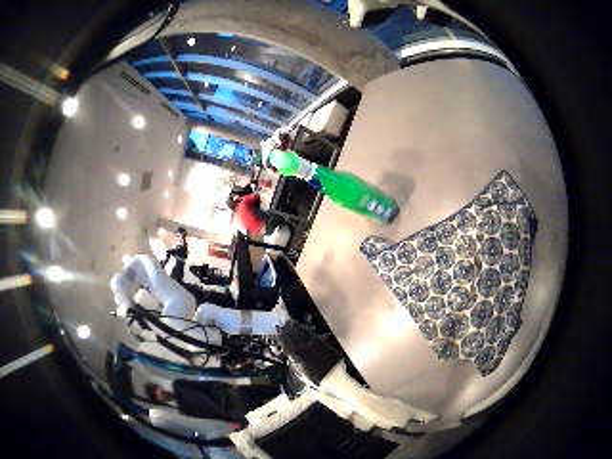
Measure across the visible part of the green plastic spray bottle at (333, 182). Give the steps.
True size ≈ 4.7 cm
Edge pixels: (327, 196), (339, 172)
Size in pixels = √((339 - 327)² + (196 - 172)²) = 27 px
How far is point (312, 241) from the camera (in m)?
0.573
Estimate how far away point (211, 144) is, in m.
4.873
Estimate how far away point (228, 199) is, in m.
1.995
